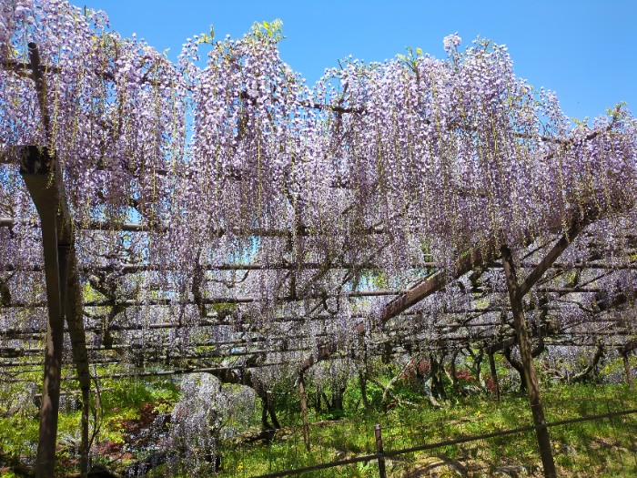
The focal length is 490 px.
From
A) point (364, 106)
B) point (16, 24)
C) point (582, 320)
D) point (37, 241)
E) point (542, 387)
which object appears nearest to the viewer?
point (16, 24)

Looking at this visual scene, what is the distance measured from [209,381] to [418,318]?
17.2 ft

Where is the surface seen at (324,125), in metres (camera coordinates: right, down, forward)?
(0.06, -1.12, 4.81)

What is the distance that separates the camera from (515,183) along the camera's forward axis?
17.5 ft

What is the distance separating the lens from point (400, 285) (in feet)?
25.5

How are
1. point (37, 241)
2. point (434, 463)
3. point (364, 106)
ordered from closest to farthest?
point (364, 106)
point (37, 241)
point (434, 463)

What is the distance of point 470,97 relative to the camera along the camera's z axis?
4.96m

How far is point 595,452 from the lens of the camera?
7.73 m

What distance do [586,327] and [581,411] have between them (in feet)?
15.3

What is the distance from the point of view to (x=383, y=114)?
15.6 feet

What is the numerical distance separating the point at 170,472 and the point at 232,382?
2.46 m

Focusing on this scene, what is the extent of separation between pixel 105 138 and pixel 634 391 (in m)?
15.0

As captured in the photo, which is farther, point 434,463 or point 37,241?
point 434,463

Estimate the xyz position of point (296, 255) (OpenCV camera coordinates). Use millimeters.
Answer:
(-278, 204, 6113)

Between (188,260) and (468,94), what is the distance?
3.70 meters

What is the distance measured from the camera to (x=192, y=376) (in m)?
12.2

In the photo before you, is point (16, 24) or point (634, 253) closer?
point (16, 24)

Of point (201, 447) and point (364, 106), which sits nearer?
point (364, 106)

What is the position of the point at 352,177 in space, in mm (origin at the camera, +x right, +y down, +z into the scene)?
(356, -646, 5121)

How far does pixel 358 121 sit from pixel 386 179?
0.66 m

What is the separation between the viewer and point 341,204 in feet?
18.2

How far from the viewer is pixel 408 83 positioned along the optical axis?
15.8 feet

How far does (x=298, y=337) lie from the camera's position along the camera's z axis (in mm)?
10492
